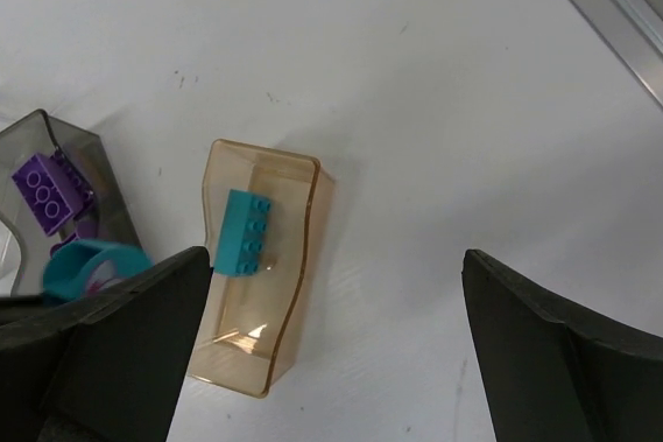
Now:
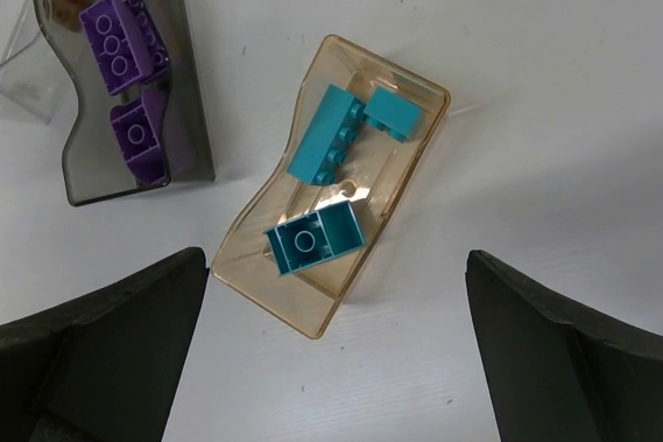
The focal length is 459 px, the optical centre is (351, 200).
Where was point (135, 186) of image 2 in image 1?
hidden
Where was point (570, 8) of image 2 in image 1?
[405, 74]
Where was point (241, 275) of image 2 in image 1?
[196, 367]
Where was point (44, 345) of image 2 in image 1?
on the gripper
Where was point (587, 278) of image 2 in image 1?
hidden
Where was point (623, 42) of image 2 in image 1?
[452, 88]
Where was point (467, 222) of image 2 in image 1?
[377, 262]
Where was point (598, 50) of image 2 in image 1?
[435, 99]
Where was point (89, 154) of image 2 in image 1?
[36, 292]
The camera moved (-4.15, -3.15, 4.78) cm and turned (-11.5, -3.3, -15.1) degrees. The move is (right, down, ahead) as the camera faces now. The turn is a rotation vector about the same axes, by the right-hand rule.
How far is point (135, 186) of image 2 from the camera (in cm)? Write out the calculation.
Match in image 1: hidden, so can't triangulate
Depth by eye ≈ 30.7 cm
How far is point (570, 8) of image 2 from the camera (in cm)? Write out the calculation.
Match in image 1: (405, 74)
Lens distortion: small
Without the rotation = (405, 74) rotated by (11.5, 3.3, 15.1) degrees = (484, -9)
Shift in x = 484 - 570 = -86 px
Pixels from centre = 484 - 351 = 133 px
Depth = (focal length · move right - pixels from centre · move ahead) / shift = (459 · (-4.15) - 133 · 4.78) / (-86) = (-1904.85 - 635.74) / (-86) = -2540.59 / (-86) = 29.5 cm
